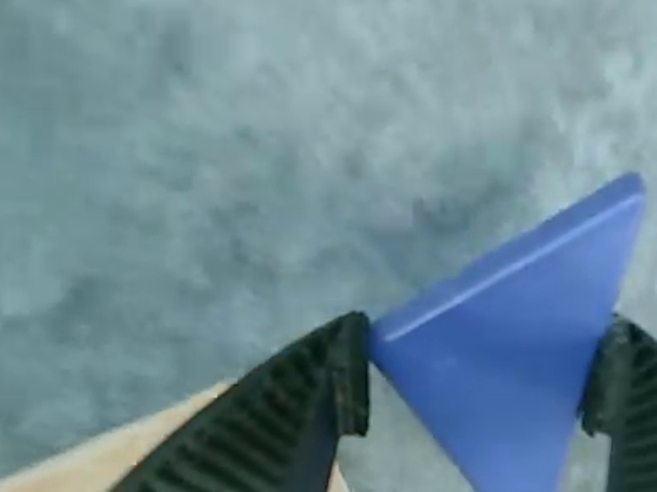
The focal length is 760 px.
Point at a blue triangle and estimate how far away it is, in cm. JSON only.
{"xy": [507, 337], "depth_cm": 11.7}
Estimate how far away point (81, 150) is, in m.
0.138
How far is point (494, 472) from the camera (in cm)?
12.9
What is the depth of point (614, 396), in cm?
10.7
